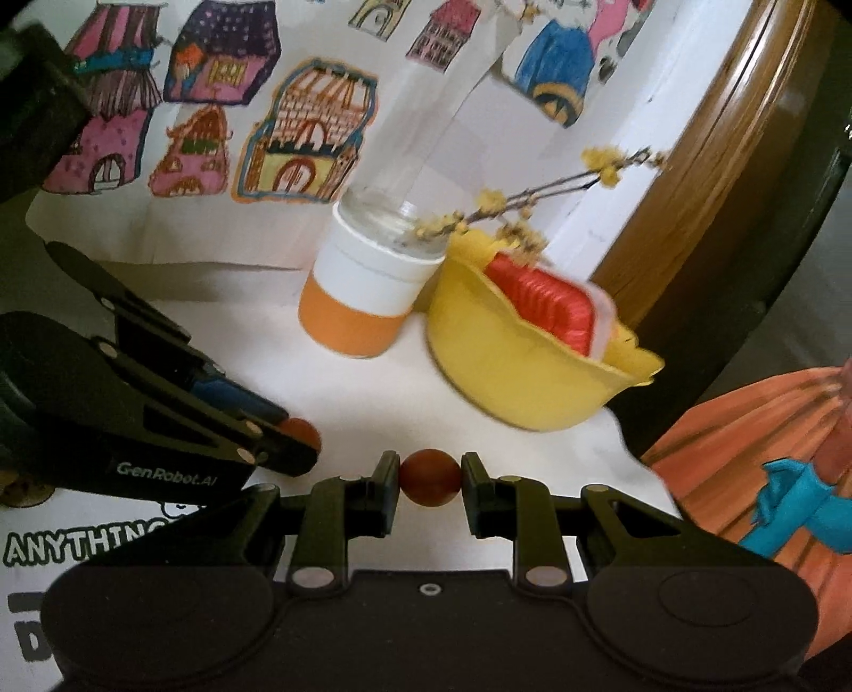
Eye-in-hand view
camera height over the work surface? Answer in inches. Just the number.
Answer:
6.9
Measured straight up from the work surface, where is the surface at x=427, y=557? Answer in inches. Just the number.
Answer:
0.0
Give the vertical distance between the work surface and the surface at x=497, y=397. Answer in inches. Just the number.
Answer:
1.1
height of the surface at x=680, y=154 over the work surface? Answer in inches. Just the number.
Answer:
11.3
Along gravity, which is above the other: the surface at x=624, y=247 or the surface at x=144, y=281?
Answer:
surface at x=624, y=247
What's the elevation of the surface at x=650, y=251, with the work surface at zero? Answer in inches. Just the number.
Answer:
6.8
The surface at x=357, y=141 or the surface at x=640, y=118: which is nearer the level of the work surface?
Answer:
surface at x=357, y=141
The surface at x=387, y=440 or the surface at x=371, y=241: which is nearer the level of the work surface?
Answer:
surface at x=387, y=440
